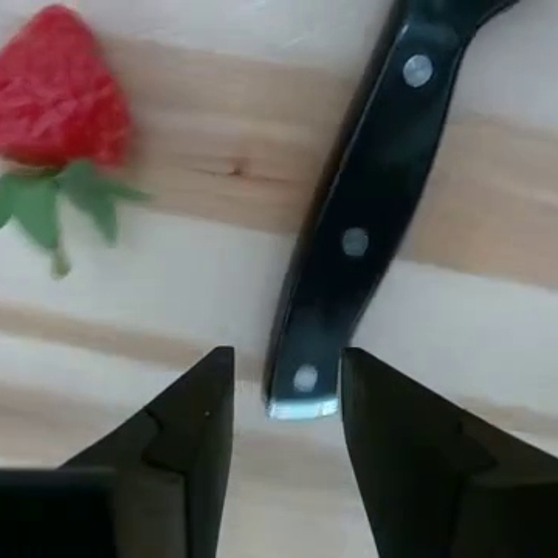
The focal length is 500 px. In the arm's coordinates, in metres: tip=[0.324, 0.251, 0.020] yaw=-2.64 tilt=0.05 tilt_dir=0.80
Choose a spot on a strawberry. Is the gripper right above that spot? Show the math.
Strawberry: at (47, 113)
Spot straight below the gripper: (288, 334)
Gap right in the image ~ -0.048 m
Gap up in the image ~ 0.052 m
Image right, in the arm's axes = (cos(yaw), sin(yaw)) = (cos(-2.64), sin(-2.64)) = (-0.877, -0.481)
Image up, in the arm's axes = (-sin(yaw), cos(yaw)) = (0.481, -0.877)
Move = gap right * image right + gap up * image up = -0.048 * (-0.877, -0.481) + 0.052 * (0.481, -0.877) = (0.067, -0.023) m
New position = tip + move = (0.324, 0.251) + (0.067, -0.023) = (0.391, 0.228) m
Distance to move = sqrt(0.067**2 + (-0.023)**2) = 0.071 m
Lined up (within 0.02 m)? 0.071 >= 0.02, so no
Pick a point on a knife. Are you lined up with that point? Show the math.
Knife: at (366, 202)
Spot straight below the gripper: (288, 334)
Gap right in the image ~ 0.016 m
Gap up in the image ~ 0.033 m
Image right, in the arm's axes = (cos(yaw), sin(yaw)) = (cos(-2.64), sin(-2.64)) = (-0.877, -0.481)
Image up, in the arm's axes = (-sin(yaw), cos(yaw)) = (0.481, -0.877)
Move = gap right * image right + gap up * image up = 0.016 * (-0.877, -0.481) + 0.033 * (0.481, -0.877) = (0.002, -0.037) m
New position = tip + move = (0.324, 0.251) + (0.002, -0.037) = (0.326, 0.214) m
Distance to move = sqrt(0.002**2 + (-0.037)**2) = 0.037 m
Lined up (within 0.02 m)? 0.037 >= 0.02, so no
